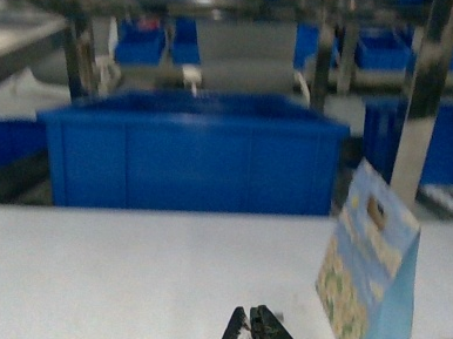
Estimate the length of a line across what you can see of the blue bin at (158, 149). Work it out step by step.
Actual size ≈ 44.1 cm
Opposite edges: (48, 146), (338, 156)
Apparent size = sqrt((338 - 48)^2 + (156 - 146)^2) = 290 px
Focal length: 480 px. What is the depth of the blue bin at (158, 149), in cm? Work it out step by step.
Distance from the camera = focal length * actual size / apparent size = 480 * 44.1 / 290 = 73.0 cm
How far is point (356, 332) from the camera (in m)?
0.42
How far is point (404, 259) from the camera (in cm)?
36.8
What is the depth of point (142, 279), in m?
0.55
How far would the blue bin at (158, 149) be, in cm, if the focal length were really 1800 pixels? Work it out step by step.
Distance from the camera = focal length * actual size / apparent size = 1800 * 44.1 / 290 = 273.7 cm
